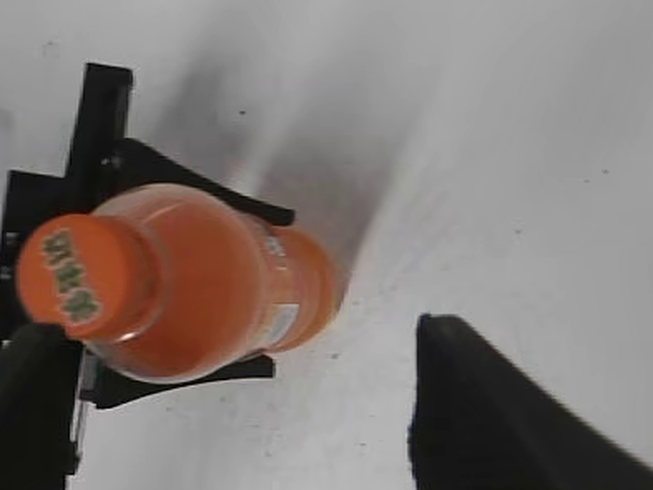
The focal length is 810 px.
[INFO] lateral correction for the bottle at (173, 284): Left
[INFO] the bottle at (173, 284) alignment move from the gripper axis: 1 inch to the left, 1 inch down
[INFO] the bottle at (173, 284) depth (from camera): 8 inches
